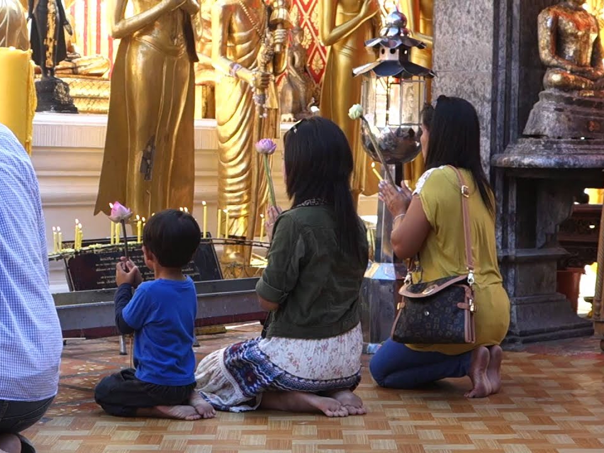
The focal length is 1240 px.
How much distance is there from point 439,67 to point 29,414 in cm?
413

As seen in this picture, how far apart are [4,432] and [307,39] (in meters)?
9.89

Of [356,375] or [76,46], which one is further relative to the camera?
[76,46]

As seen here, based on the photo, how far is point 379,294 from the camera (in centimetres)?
602

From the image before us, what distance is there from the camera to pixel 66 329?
15.8 ft

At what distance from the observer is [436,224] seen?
16.3 feet

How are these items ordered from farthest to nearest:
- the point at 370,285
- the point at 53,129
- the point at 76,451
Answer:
1. the point at 53,129
2. the point at 370,285
3. the point at 76,451

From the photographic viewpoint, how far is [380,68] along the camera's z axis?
19.6 ft

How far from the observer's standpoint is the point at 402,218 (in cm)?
507

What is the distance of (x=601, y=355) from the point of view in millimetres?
6225

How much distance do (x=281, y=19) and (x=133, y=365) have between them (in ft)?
13.9

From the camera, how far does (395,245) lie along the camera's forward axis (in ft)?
16.5

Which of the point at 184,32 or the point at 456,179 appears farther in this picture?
the point at 184,32

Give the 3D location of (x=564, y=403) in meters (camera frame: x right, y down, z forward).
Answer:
(1.05, 0.71, 4.97)

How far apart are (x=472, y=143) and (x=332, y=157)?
0.80m

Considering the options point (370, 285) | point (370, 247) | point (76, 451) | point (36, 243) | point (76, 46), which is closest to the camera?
point (36, 243)

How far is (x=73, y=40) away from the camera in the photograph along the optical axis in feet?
32.6

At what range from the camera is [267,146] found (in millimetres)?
5022

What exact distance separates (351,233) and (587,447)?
112 cm

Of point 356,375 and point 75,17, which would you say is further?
point 75,17

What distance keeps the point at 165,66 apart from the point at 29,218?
187 inches

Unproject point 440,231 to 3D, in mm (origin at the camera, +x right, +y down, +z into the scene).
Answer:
(553, 19, 4979)

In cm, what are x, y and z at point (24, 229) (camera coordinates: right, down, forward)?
(-68, 1, 301)
